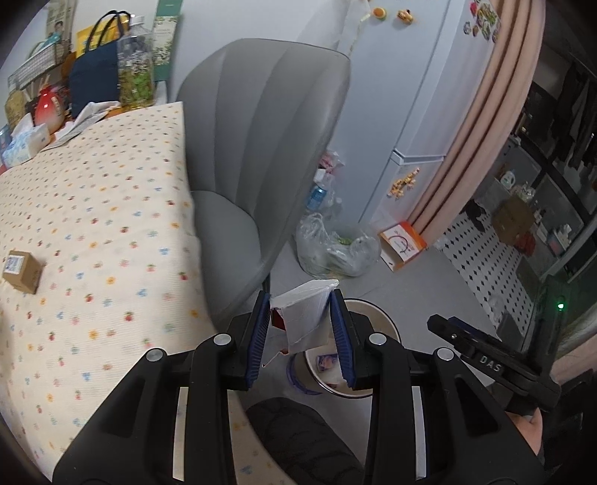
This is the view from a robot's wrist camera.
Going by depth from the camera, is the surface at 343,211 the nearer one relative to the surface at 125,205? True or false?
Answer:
False.
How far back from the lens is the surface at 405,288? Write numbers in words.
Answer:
Forty-three inches.
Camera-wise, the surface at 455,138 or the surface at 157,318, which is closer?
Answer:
The surface at 157,318.
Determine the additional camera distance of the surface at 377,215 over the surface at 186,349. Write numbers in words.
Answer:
Thirty-five inches.
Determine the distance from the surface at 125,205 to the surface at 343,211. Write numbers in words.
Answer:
Forty-one inches.
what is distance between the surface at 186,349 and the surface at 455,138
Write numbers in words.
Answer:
Fifty inches.
